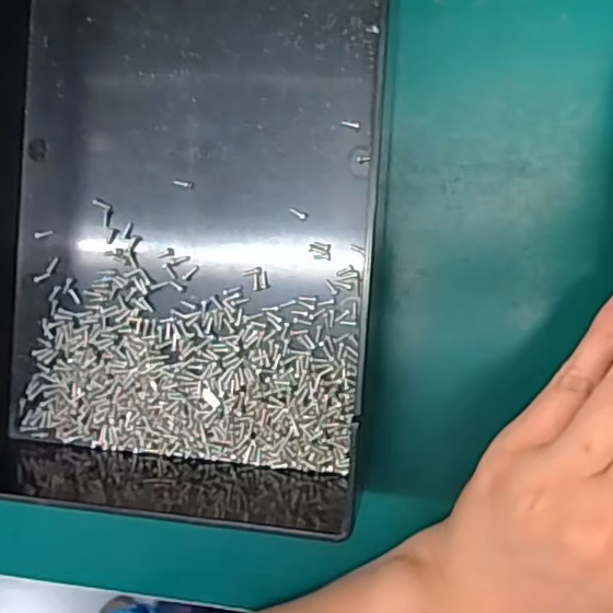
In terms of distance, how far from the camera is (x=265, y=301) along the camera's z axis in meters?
0.257

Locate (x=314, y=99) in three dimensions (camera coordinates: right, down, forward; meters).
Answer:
(0.003, -0.082, 0.247)

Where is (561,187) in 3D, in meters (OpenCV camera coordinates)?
(0.098, -0.046, 0.237)

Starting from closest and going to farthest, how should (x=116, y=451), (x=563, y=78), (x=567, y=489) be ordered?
(x=567, y=489) < (x=563, y=78) < (x=116, y=451)

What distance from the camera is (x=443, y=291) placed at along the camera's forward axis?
24.9cm

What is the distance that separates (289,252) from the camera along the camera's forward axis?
0.833 ft

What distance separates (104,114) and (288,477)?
0.166 metres

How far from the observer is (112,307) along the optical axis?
269 millimetres

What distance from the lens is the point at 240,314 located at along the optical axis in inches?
10.19

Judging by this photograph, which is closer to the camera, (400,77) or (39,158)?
(400,77)

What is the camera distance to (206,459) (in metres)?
0.265

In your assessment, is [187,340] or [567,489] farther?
[187,340]

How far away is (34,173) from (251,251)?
0.331 ft

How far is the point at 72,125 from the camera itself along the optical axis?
0.887 ft

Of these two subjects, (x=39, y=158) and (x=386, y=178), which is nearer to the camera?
(x=386, y=178)

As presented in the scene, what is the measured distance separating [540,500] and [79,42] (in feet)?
0.804

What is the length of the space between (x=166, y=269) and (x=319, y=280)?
63 millimetres

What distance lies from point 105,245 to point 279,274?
0.075 m

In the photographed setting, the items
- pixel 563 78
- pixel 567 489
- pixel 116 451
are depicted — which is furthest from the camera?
pixel 116 451

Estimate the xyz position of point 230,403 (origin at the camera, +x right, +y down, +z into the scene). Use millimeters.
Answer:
(-30, 38, 260)

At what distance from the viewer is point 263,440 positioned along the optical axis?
0.259 m

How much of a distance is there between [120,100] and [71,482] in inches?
6.31

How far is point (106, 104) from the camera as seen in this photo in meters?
0.265
